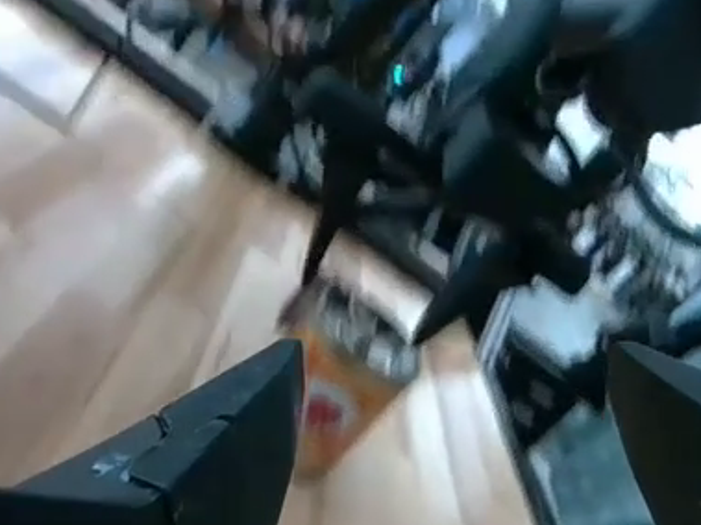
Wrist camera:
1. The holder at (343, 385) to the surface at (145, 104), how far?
0.443 metres
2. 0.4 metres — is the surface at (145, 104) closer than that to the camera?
no
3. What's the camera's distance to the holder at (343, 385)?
0.341 metres
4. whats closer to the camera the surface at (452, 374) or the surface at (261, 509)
the surface at (261, 509)
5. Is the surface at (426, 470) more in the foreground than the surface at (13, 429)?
no
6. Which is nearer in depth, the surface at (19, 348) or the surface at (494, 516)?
the surface at (19, 348)
